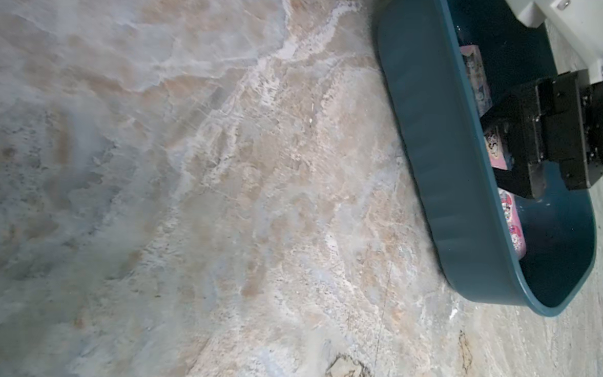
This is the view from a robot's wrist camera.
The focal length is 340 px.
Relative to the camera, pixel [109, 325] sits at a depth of 6 inches.
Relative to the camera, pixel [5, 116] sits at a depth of 6 inches.
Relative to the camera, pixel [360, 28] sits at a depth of 10 inches.
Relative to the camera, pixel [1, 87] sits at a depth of 6 inches.
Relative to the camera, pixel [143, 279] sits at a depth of 6 inches.
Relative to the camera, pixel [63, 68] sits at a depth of 6 inches.
